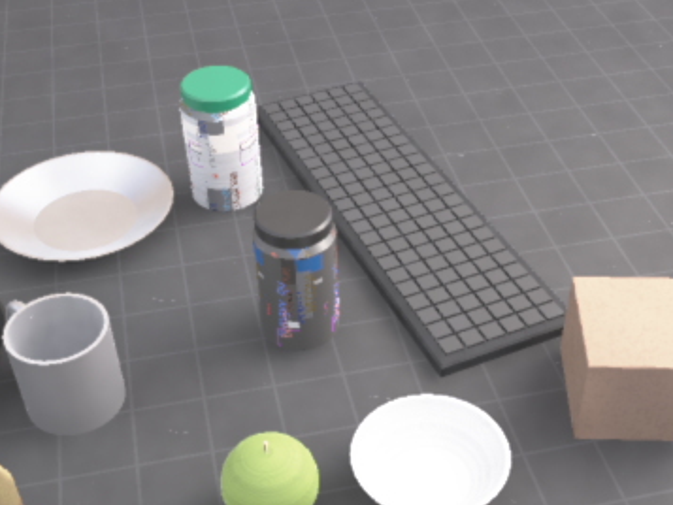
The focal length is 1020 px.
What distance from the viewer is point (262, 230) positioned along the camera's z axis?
2.532ft

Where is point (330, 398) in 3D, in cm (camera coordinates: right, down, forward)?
(-0.4, 11.5, 80.0)

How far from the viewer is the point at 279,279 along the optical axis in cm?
78.9

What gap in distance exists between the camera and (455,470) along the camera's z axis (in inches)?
29.01

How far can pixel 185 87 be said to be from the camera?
3.048 ft

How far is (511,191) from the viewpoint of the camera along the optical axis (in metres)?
1.008

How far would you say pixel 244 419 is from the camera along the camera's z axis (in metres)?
0.786

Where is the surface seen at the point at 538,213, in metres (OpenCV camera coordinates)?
(0.193, -0.037, 0.979)

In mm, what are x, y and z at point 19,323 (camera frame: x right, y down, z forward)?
(-239, 54, 775)

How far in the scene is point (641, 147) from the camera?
1.061 m

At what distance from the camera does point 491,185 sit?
3.334 ft

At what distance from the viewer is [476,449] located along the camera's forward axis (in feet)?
2.428
